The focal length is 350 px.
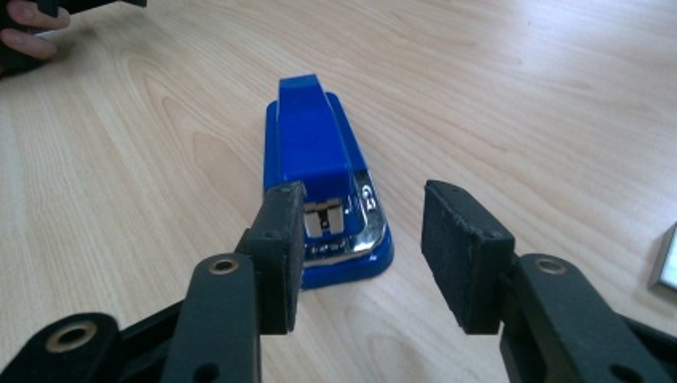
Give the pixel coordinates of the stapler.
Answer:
(320, 169)

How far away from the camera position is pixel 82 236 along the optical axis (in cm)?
18.1

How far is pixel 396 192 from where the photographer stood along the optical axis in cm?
18.5

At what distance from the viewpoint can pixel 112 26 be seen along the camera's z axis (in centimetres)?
37.1

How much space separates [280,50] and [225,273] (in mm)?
278

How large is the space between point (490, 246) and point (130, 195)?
19.9cm

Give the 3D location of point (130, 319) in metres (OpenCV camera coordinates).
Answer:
(-0.089, 0.055, 0.147)

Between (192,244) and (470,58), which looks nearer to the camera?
(192,244)

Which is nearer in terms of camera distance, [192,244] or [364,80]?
[192,244]

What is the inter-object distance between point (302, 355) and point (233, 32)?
12.20 inches

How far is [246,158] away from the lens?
0.21m

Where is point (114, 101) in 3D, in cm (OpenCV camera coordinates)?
(-17.5, -7.0, 26.9)

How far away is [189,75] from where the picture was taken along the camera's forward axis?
286 mm

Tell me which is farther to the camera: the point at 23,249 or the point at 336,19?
the point at 336,19

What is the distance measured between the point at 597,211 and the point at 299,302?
14.9cm

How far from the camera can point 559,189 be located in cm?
17.8

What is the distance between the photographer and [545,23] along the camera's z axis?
30.2 cm

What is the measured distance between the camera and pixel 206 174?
8.09 inches
